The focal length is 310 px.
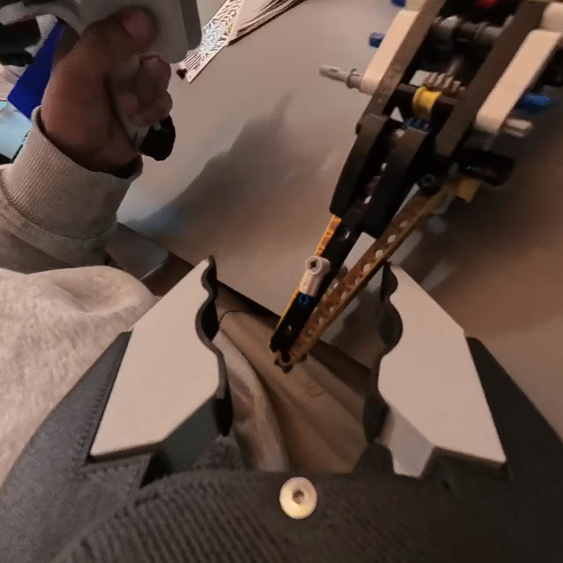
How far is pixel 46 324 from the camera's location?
18.3 cm

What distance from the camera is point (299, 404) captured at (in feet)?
0.538

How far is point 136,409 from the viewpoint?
6.9cm

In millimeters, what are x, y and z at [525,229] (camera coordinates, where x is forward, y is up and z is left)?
(122, 22, -103)

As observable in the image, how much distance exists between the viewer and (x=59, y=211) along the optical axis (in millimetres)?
260

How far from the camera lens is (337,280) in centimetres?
13.6

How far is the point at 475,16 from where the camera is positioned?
0.111 meters

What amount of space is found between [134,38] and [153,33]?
0.012 m

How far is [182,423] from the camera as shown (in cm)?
6.5

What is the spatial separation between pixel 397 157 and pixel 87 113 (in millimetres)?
225

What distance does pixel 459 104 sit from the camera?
99 mm

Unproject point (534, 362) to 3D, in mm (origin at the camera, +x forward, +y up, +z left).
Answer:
(105, -30, -93)

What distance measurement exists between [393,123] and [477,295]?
78 millimetres

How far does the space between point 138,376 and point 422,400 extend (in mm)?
68

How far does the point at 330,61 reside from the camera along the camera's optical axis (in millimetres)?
243

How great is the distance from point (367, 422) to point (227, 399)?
3.8 cm

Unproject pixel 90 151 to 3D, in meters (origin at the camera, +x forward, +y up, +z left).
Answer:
(0.247, 0.099, 0.144)
